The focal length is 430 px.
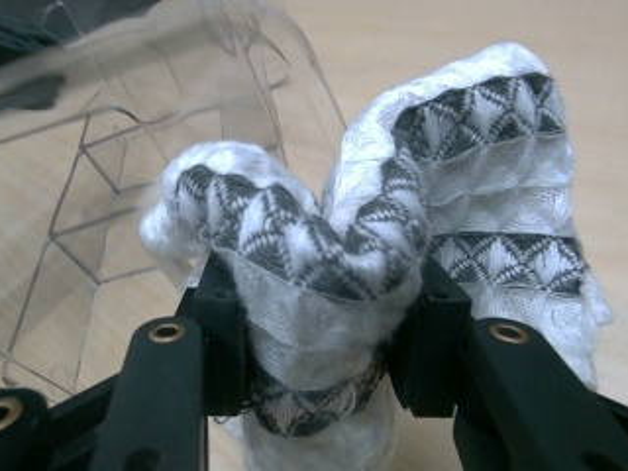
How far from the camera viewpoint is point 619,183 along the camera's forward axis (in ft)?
0.705

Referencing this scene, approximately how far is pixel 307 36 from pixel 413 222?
0.360 m

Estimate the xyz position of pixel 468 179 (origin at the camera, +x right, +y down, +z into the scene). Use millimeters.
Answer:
(30, -11, 87)

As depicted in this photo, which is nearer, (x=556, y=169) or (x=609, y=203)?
(x=556, y=169)

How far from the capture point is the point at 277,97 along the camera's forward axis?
1.064ft

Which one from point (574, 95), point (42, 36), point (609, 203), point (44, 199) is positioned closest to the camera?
point (42, 36)

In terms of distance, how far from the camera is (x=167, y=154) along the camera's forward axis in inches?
11.91

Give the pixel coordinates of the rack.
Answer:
(103, 128)

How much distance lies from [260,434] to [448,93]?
0.073 metres

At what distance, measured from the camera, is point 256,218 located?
64mm

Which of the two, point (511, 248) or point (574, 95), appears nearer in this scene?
point (511, 248)

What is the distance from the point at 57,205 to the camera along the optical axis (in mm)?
287

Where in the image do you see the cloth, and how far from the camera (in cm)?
[470, 197], 8.9 cm

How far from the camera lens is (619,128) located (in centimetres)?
23.9

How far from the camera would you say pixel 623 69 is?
0.270 meters

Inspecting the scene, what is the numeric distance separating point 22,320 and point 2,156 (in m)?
0.204

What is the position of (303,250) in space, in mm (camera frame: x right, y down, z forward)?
(-2, 2, 61)

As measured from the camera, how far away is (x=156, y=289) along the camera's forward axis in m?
0.221

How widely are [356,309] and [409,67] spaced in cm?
29.2
